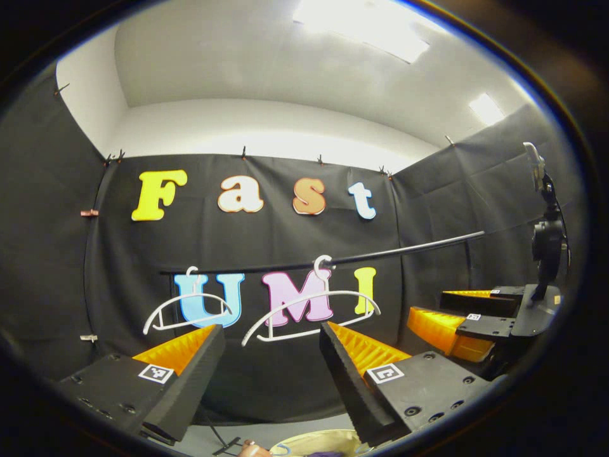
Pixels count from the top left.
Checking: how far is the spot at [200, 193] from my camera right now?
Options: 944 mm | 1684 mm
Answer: 944 mm
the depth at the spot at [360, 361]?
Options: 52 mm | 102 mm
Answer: 102 mm
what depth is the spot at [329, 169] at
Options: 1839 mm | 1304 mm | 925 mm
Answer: 1304 mm
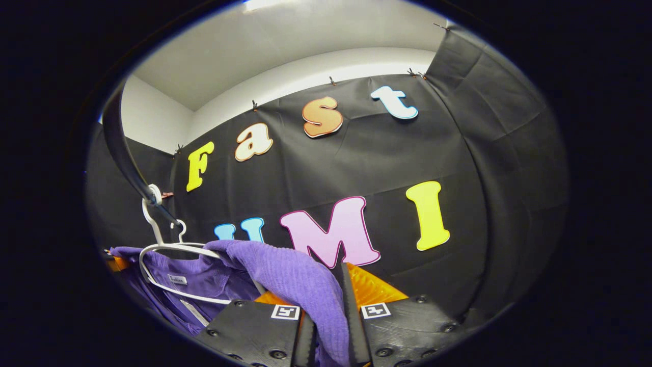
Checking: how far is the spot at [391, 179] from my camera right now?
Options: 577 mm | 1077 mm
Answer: 577 mm
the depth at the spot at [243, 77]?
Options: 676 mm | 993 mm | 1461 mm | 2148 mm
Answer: 1461 mm
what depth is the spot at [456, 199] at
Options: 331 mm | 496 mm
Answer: 496 mm
